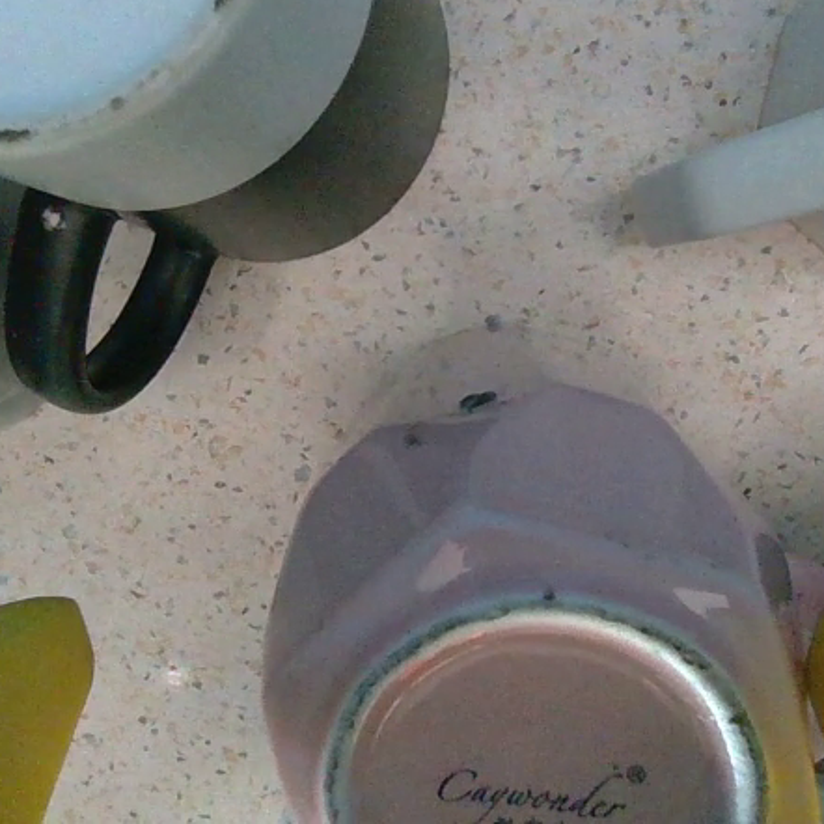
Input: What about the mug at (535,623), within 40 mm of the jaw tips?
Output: yes
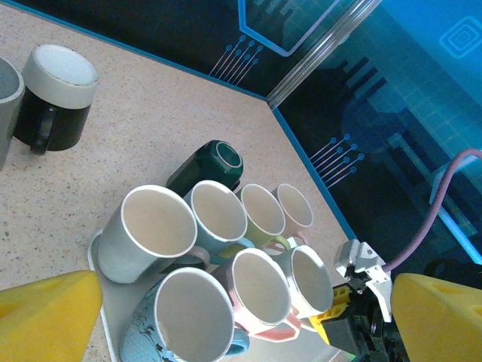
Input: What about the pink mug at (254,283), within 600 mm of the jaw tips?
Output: yes
